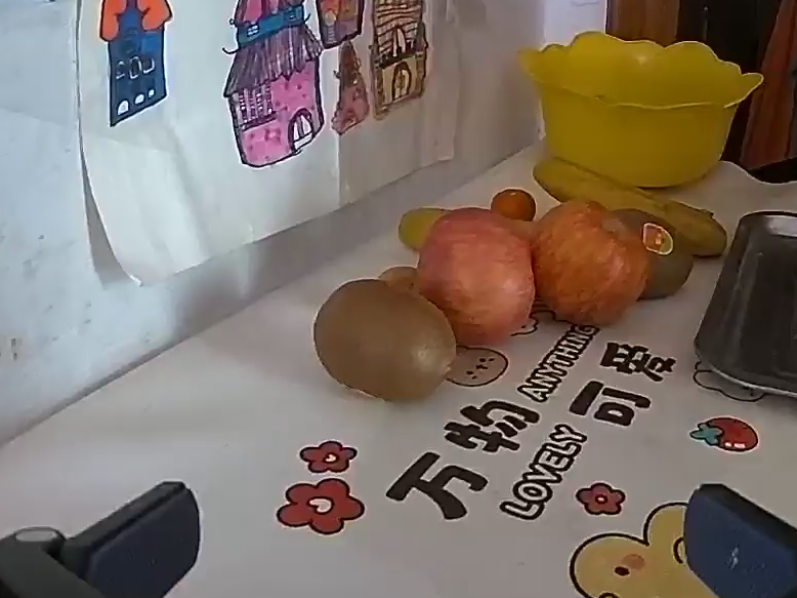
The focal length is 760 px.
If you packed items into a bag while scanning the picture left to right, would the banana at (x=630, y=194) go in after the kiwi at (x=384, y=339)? Yes.
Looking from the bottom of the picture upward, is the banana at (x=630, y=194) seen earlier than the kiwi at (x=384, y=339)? No.
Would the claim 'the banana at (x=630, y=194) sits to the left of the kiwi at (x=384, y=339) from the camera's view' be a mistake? Yes.
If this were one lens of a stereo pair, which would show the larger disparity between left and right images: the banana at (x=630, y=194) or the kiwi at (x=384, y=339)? The kiwi.
